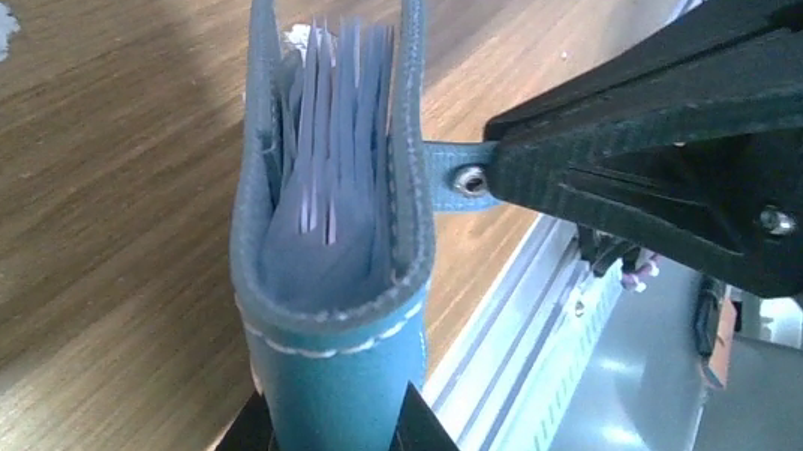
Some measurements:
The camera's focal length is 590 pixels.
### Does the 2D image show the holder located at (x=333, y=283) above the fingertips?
yes

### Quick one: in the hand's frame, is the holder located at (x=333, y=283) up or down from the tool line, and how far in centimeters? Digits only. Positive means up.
+3.6

